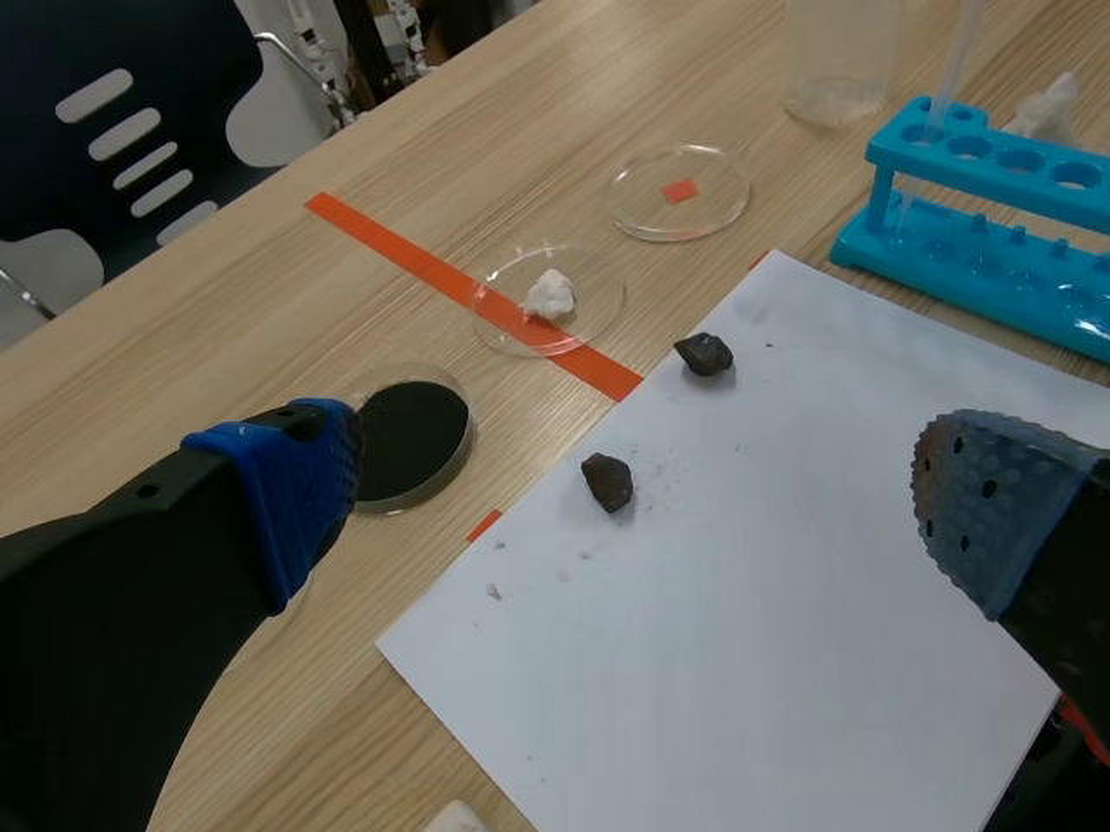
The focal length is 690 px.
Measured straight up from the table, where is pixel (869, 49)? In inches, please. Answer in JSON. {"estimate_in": 1.8}
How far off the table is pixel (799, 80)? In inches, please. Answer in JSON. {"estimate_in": 1.0}
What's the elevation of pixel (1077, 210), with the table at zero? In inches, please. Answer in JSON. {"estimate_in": 2.8}
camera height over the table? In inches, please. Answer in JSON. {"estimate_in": 10.8}
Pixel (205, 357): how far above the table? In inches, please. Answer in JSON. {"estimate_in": 0.0}
